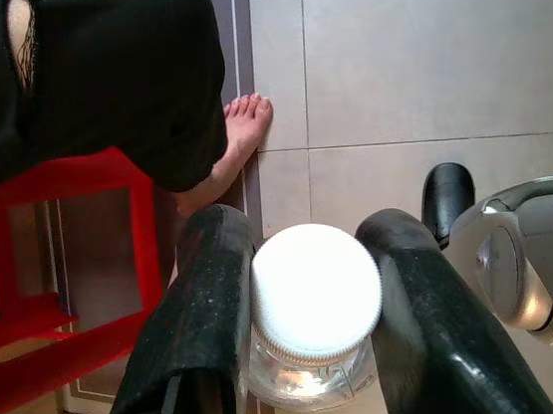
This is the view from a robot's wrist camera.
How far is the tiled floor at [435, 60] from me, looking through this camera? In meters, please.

Approx. 0.598 meters

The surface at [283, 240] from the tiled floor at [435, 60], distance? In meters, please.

Approx. 0.609 meters

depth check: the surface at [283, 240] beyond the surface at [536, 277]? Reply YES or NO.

NO

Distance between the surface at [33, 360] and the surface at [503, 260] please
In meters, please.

Approx. 0.521 meters

